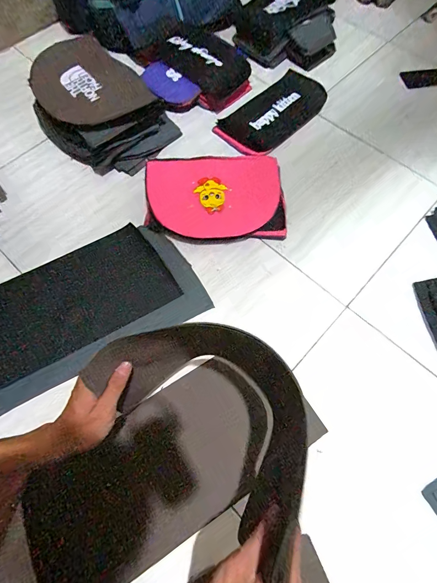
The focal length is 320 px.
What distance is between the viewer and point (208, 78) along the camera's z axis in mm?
846

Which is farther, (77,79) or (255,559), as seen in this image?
(77,79)

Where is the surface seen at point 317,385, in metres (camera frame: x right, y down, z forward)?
(0.177, 0.168, 0.570)

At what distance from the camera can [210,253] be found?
67.1cm

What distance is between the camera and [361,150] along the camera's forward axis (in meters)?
0.800

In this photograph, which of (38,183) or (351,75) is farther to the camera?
(351,75)

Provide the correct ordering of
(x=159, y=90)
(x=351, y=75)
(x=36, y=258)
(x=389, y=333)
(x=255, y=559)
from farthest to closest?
(x=351, y=75) → (x=159, y=90) → (x=36, y=258) → (x=389, y=333) → (x=255, y=559)

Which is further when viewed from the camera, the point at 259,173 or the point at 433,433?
the point at 259,173

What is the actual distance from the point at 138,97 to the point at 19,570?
101.3 centimetres

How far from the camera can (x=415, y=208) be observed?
0.720m

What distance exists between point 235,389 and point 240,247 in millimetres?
289

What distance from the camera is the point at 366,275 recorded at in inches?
25.81

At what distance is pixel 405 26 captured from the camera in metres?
1.040

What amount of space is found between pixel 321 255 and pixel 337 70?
64.6 cm

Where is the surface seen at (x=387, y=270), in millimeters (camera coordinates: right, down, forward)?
(350, -44, 662)

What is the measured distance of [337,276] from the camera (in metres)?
0.654

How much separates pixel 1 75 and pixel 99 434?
107.8 centimetres

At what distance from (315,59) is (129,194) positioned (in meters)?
0.731

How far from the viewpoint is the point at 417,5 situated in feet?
3.553

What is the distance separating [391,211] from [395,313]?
24.8cm

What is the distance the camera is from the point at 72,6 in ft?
2.960

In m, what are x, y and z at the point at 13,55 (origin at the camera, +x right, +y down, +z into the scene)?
(-0.600, -0.690, 0.934)

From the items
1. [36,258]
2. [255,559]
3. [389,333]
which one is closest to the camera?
[255,559]
